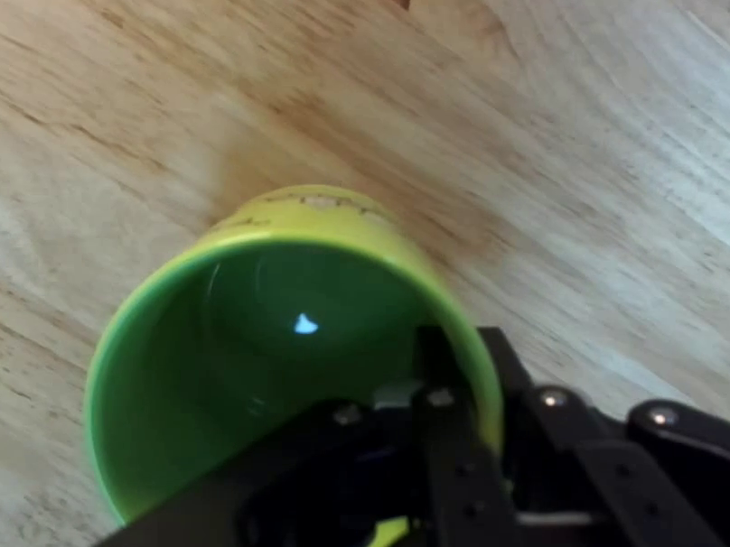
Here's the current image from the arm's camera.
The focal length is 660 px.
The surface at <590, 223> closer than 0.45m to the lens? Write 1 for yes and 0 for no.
1

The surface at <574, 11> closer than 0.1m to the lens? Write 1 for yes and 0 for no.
0

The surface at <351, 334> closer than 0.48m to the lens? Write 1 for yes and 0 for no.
1

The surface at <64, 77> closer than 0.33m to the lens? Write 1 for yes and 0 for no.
1

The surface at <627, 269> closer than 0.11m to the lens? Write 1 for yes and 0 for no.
0

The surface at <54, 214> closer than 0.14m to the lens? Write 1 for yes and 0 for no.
0

